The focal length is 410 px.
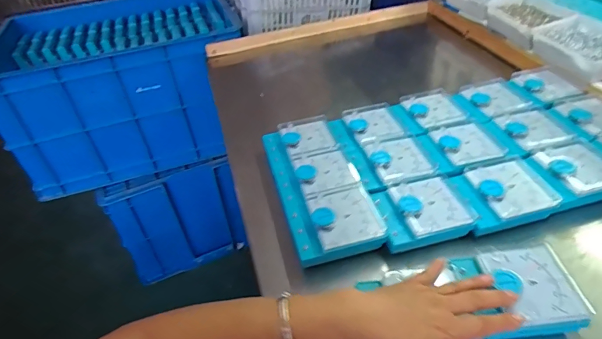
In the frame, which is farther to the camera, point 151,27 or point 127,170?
point 151,27

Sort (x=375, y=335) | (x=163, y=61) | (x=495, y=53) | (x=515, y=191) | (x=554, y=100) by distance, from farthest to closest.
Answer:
1. (x=163, y=61)
2. (x=495, y=53)
3. (x=554, y=100)
4. (x=515, y=191)
5. (x=375, y=335)

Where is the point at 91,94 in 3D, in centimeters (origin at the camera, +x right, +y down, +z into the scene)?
(-58.4, -20.7, 116.4)

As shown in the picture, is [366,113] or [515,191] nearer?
[515,191]

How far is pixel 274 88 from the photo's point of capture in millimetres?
1192

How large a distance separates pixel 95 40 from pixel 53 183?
500 mm

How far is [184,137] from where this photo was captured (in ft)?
4.198

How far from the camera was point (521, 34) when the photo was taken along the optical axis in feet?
2.831

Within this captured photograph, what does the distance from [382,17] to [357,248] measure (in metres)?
0.859

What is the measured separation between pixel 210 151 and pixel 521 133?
3.071ft

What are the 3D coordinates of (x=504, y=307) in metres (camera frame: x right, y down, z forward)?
(0.209, 0.141, 0.416)

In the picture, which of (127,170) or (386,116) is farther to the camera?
(127,170)

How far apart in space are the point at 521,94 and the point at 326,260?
48.8 cm

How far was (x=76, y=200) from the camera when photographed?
1672 millimetres

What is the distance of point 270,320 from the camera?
0.366 meters

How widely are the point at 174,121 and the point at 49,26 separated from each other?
58.8 cm

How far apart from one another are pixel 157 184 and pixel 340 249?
0.940m

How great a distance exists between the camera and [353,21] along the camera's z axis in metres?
1.173

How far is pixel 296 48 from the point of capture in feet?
3.838

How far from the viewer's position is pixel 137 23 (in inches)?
57.04

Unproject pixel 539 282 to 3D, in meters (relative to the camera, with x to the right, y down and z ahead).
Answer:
(0.260, 0.123, 0.443)

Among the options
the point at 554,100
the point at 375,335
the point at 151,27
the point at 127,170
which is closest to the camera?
the point at 375,335

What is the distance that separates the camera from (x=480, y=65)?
3.470 ft
